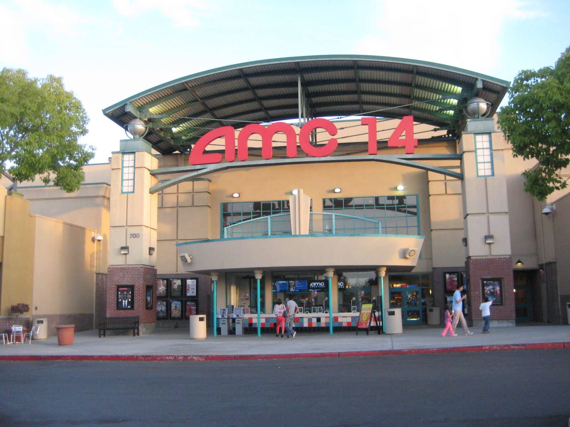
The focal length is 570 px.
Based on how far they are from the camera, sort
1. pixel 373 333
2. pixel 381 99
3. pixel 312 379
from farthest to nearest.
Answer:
pixel 381 99 → pixel 373 333 → pixel 312 379

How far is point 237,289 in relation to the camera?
2931 centimetres

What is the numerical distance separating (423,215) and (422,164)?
5.96m

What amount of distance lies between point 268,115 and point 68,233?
12834 millimetres

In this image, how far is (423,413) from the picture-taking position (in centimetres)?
832

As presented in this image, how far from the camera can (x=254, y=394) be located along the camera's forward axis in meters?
10.3

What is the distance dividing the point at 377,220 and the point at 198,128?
11.3 m

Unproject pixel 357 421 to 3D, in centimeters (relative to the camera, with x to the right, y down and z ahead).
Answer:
(102, 291, 802)

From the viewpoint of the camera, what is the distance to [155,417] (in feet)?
28.3

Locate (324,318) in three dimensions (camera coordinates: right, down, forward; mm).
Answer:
(1767, 4682, 25484)

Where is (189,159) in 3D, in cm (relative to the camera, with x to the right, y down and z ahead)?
(-469, -265, 2819)

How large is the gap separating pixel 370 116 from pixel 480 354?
20809 millimetres

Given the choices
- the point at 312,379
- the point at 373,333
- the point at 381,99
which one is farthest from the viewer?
the point at 381,99

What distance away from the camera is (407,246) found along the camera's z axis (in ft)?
79.4

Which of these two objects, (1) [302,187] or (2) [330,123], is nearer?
(2) [330,123]

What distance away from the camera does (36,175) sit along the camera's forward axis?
127 feet

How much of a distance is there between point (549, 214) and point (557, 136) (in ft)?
29.5

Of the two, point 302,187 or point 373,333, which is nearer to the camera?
point 373,333

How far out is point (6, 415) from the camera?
356 inches

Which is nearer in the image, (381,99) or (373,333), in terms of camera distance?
(373,333)

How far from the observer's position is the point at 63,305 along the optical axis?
2927 centimetres

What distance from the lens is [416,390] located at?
998 cm

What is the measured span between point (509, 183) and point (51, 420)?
88.6 feet
